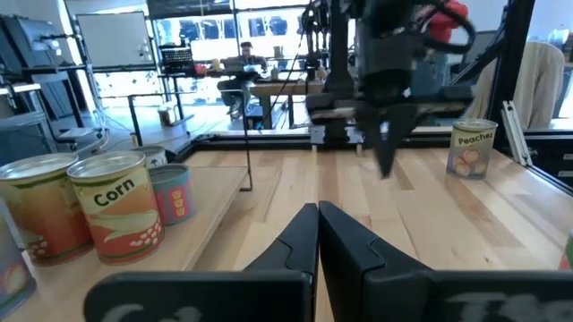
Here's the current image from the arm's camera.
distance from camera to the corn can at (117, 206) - 27 cm.
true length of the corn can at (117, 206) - 11 cm.
